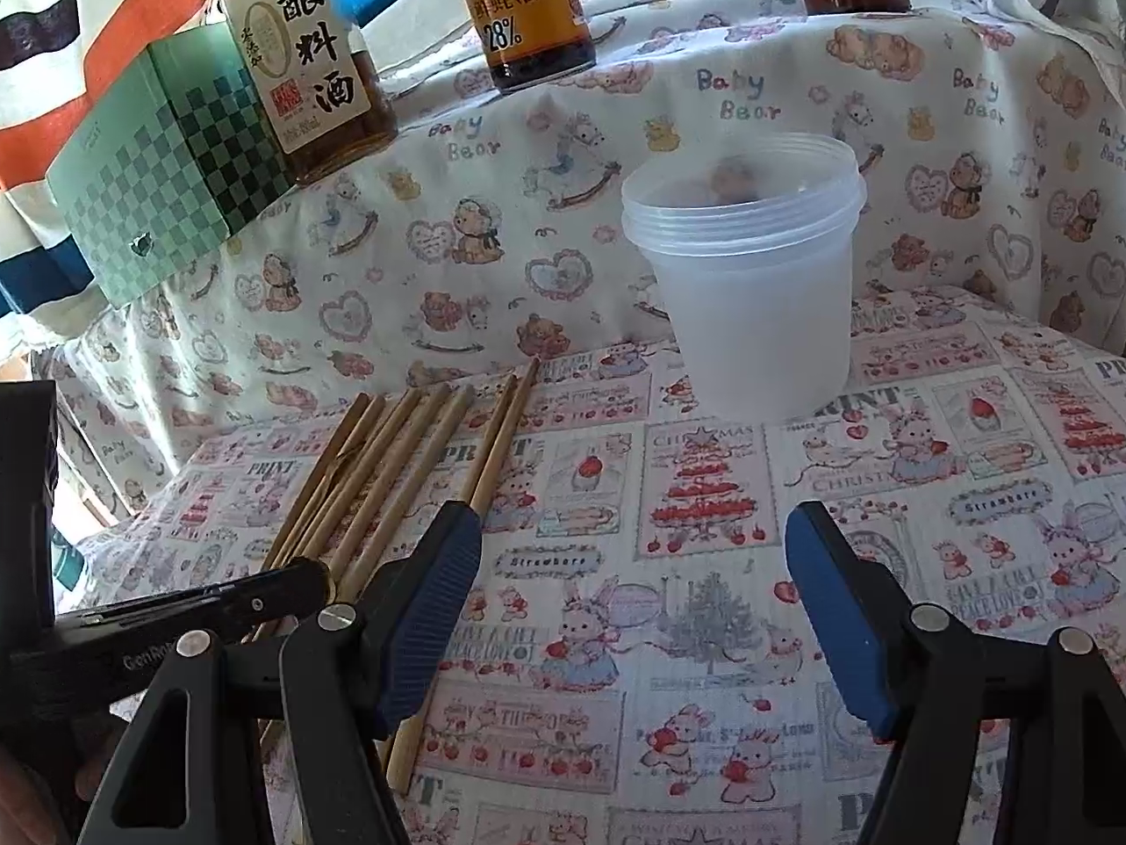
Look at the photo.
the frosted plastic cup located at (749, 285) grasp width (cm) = 7.6
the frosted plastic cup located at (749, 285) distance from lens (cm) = 17.5
